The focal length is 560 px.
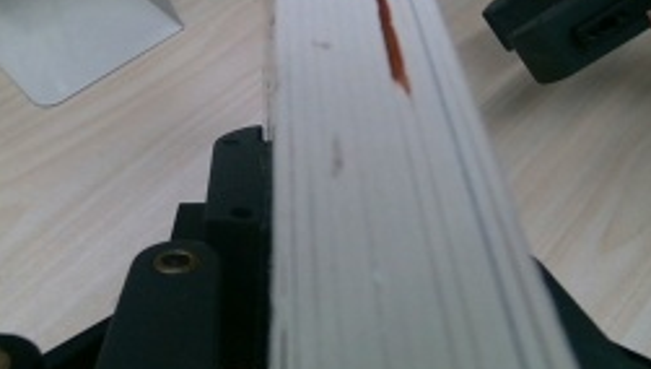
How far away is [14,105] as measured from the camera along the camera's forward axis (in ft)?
0.80

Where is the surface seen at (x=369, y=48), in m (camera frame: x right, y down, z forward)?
(0.007, -0.021, 0.087)

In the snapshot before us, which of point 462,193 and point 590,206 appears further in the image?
point 590,206

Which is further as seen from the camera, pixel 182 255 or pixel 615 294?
pixel 615 294

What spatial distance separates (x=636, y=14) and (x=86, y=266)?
21.6 centimetres

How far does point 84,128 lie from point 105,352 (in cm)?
20.1

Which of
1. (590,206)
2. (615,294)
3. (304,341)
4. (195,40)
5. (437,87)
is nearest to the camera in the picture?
(304,341)

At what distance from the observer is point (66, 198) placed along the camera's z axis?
223 mm

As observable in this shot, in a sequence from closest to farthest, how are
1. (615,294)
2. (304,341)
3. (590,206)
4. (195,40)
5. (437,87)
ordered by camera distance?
(304,341) → (437,87) → (615,294) → (590,206) → (195,40)

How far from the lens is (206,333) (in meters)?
0.07

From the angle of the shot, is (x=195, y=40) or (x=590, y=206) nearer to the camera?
(x=590, y=206)

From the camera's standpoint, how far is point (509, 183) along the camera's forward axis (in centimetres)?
25.4

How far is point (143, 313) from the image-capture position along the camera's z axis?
0.07 metres

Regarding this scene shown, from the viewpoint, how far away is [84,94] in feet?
0.83

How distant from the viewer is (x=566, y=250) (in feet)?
0.79

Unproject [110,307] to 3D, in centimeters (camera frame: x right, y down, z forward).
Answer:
(-7.9, 4.6, 20.2)

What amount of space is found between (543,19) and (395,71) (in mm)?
144

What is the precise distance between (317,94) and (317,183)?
15mm

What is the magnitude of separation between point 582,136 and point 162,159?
0.19 m

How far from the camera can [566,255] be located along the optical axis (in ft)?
0.78

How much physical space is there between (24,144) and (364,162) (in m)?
0.21

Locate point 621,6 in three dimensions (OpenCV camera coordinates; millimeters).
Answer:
(98, -60, 197)

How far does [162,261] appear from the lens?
3.30 inches
